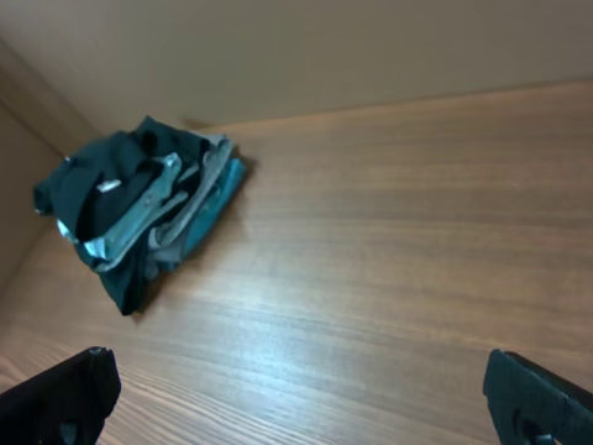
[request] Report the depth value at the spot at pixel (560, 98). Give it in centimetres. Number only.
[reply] 52.1
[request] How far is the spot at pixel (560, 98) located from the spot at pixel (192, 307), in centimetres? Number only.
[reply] 58.5
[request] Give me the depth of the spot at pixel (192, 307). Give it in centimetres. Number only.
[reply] 59.3
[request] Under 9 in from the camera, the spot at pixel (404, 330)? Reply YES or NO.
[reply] NO
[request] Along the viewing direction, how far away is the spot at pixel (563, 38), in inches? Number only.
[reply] 19.2
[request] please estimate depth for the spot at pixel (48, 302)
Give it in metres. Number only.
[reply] 0.757
